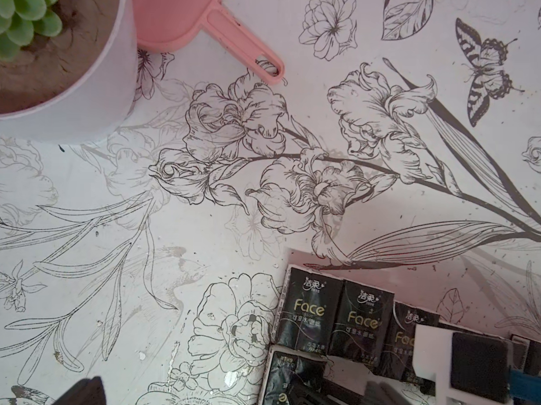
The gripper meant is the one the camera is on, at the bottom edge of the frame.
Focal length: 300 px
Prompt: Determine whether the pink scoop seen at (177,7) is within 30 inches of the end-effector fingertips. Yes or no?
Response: yes

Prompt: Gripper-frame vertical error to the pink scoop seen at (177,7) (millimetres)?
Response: The gripper should go 132 millimetres up.

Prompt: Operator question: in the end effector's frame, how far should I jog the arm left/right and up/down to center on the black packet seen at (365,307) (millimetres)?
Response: Shift 108 millimetres right and 80 millimetres down.

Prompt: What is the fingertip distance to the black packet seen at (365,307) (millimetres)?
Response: 189 millimetres in a straight line.

